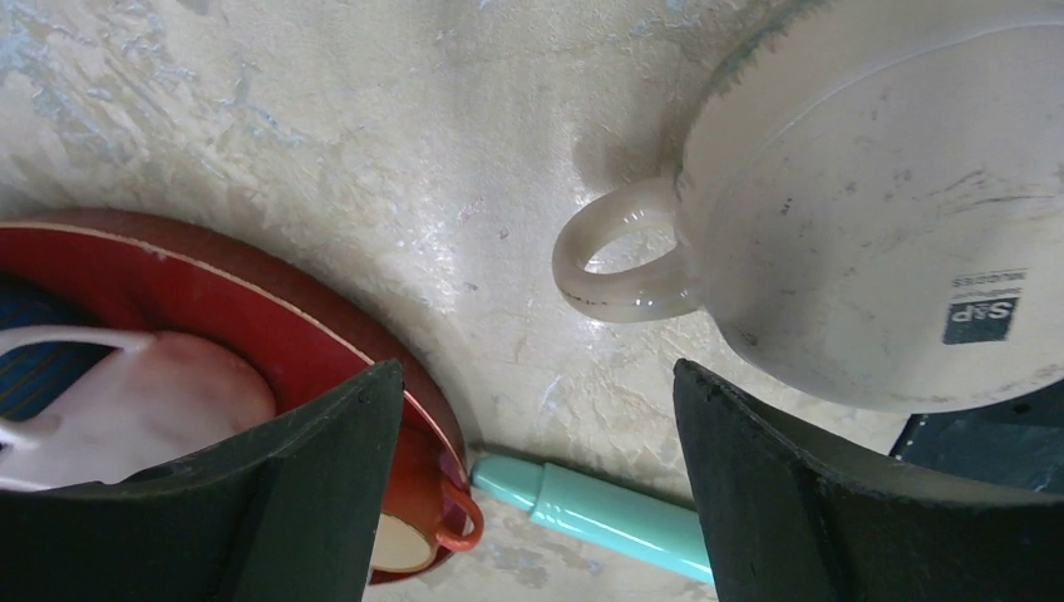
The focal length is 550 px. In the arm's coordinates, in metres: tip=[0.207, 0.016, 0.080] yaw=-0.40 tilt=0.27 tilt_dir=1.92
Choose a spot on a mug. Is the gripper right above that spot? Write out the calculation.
Mug: pixel (171, 394)
Going straight down, the gripper lands at: (575, 260)
Offset right in the image: about -0.168 m
Offset up in the image: about -0.059 m
Image right, in the arm's axes = (cos(yaw), sin(yaw)) = (cos(-0.40), sin(-0.40)) = (0.921, -0.389)
Image up, in the arm's axes = (-sin(yaw), cos(yaw)) = (0.389, 0.921)
Move = offset right * image right + offset up * image up = -0.168 * (0.921, -0.389) + (-0.059) * (0.389, 0.921) = (-0.178, 0.011) m
Target = tip + move = (0.207, 0.016) + (-0.178, 0.011) = (0.029, 0.027) m
Distance to move = sqrt((-0.178)^2 + 0.011^2) = 0.178 m
Lined up (within 0.02 m)? 0.178 >= 0.02, so no
